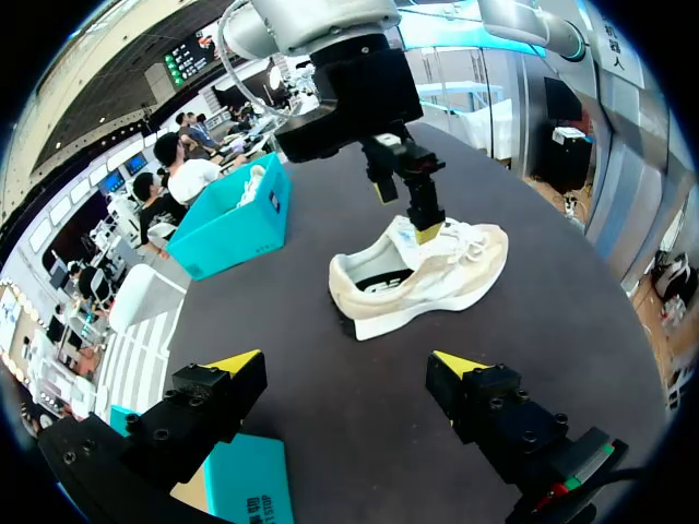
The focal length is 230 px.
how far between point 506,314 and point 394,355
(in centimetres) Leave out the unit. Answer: 17.5
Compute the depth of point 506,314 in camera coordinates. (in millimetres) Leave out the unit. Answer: 273
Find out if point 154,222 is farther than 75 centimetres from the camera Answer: yes
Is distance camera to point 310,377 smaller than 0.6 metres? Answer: yes
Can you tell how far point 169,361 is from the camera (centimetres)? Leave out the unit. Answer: 39.1
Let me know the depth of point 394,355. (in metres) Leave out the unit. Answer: 0.294
